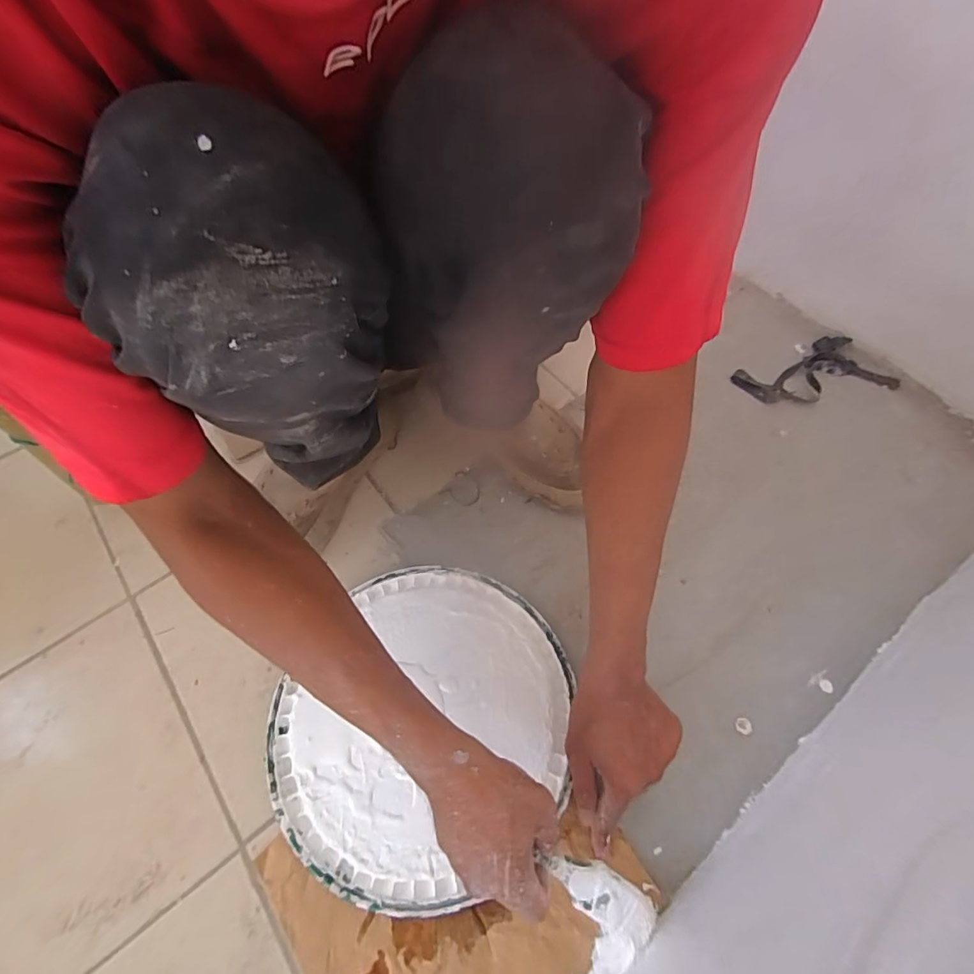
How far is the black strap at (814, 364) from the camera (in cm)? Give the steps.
Edge pixels: (729, 378), (899, 386)
Physical size: about 24.7 cm
Apparent size = sqrt((899 - 729)^2 + (386 - 378)^2) = 170 px
Focal length: about 500 px
Depth = focal length * physical size / apparent size = 500 * 24.7 / 170 = 72.6 cm
